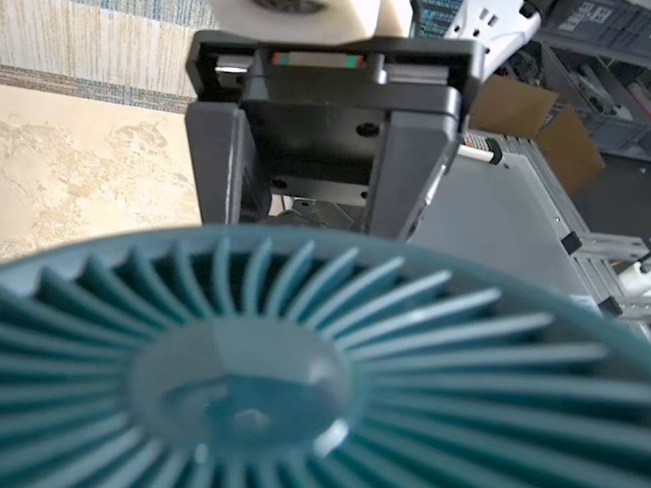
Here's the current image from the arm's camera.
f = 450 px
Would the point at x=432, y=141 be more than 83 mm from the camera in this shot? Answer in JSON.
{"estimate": true}
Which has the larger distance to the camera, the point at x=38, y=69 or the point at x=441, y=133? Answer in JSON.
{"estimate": "point at x=38, y=69"}
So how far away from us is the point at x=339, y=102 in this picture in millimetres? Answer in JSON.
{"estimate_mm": 148}
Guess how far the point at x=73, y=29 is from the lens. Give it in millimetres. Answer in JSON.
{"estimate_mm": 629}
